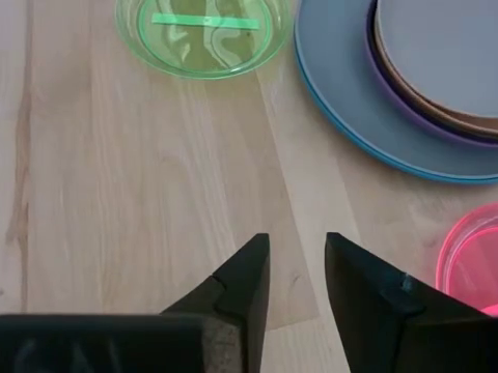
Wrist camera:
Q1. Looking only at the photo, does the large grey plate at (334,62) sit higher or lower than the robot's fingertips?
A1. higher

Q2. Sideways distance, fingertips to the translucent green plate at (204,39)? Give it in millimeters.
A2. left: 64 mm

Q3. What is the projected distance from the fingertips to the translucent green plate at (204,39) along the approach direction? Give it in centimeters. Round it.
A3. approximately 24 cm

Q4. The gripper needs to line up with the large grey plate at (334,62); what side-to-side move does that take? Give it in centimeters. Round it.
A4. right: 5 cm

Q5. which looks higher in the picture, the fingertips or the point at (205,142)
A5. the point at (205,142)

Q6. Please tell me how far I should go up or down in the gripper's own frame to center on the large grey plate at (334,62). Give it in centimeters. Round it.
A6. up: 6 cm

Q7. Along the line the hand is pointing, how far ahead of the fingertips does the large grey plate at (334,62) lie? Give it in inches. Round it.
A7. approximately 9 in

